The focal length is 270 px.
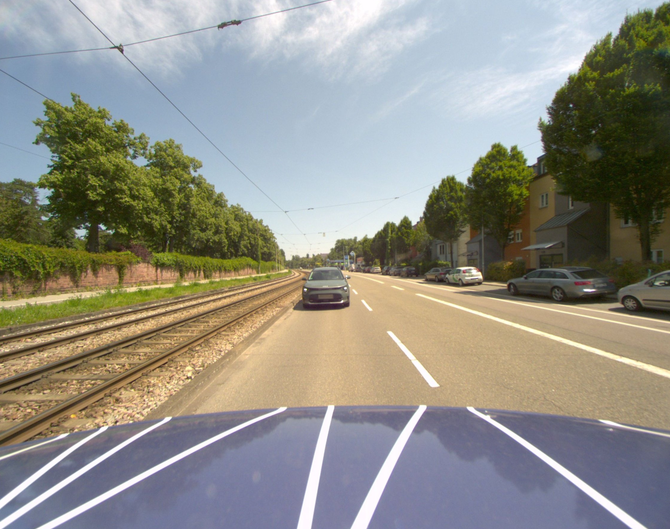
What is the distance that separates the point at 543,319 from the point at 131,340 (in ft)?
37.3

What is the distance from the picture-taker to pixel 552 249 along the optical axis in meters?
18.5

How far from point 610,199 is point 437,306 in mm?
12118

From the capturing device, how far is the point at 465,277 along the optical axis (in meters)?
21.7

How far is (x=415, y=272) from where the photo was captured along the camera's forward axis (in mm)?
38164

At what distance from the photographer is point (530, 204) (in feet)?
83.7

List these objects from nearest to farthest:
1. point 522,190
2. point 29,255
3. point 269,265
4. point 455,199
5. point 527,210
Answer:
point 29,255
point 522,190
point 527,210
point 455,199
point 269,265

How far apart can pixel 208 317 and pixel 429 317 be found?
24.3 feet

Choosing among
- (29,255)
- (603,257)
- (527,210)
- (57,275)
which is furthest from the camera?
(527,210)

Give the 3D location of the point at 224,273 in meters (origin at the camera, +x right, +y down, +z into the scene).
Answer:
(-16.55, 1.42, 40.43)

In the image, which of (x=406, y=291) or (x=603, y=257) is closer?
(x=406, y=291)

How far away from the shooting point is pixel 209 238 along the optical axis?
42.9 meters

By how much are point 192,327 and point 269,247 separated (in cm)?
7288

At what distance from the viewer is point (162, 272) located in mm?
24673

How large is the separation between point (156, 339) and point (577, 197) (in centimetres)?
2098

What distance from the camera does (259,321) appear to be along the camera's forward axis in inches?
338

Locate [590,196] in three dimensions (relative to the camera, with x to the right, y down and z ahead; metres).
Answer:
(13.50, -3.60, 14.65)

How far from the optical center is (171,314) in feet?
31.9

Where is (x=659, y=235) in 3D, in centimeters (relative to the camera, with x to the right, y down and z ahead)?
(1616, -145, 1381)

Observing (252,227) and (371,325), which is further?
(252,227)

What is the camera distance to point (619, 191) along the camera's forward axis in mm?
12971

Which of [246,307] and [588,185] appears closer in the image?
[246,307]

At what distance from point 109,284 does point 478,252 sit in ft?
109
